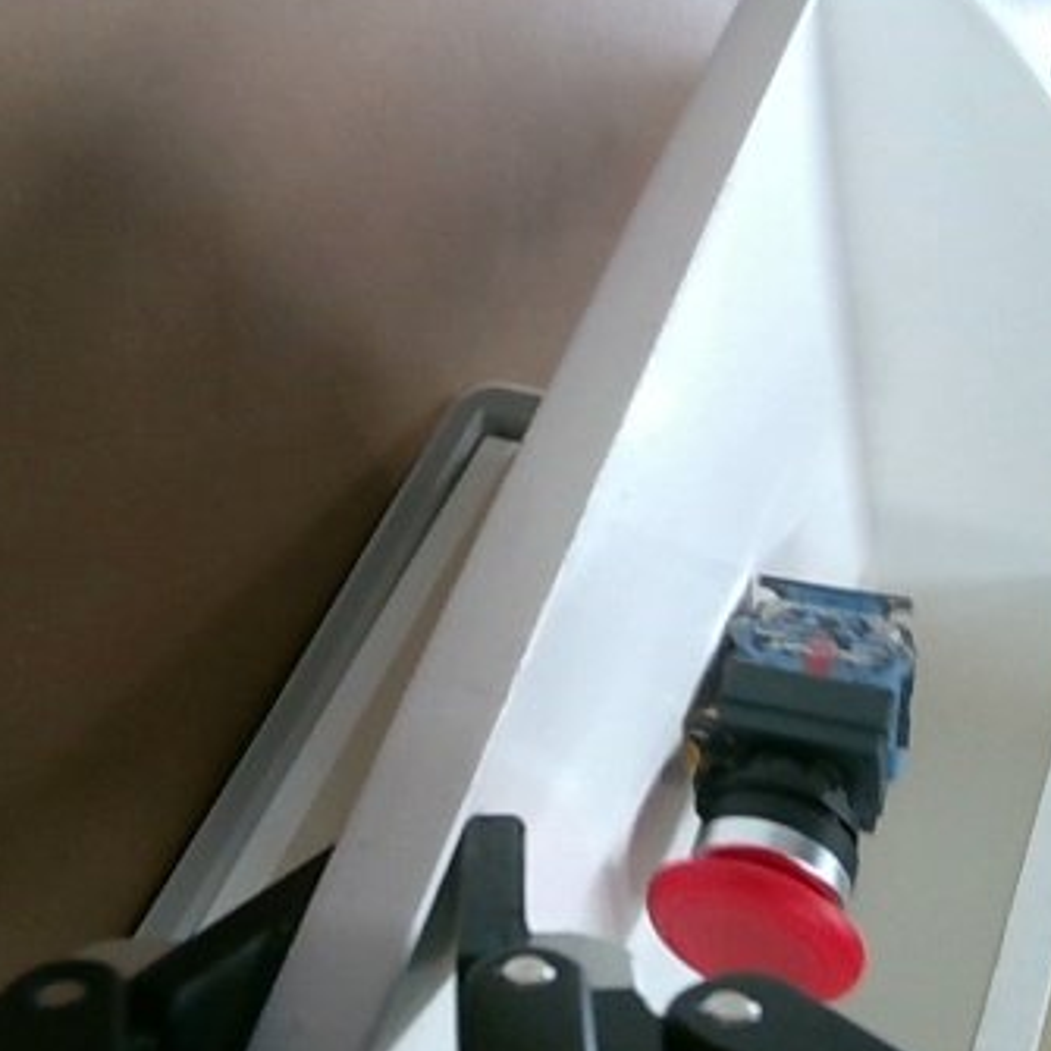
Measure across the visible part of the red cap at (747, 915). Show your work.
True size ≈ 3.4 cm
Edge pixels: (647, 895), (859, 939)
Size in pixels = √((859 − 647)² + (939 − 895)²) = 217 px
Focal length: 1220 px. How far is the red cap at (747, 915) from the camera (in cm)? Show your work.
Distance = focal length × true size / size in pixels = 1220 × 3.4 / 217 = 19.1 cm
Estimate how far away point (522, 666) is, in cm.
13.6
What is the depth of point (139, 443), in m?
0.300
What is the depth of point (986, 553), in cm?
32.0
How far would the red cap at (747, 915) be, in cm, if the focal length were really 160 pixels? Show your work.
Distance = focal length × true size / size in pixels = 160 × 3.4 / 217 = 2.5 cm
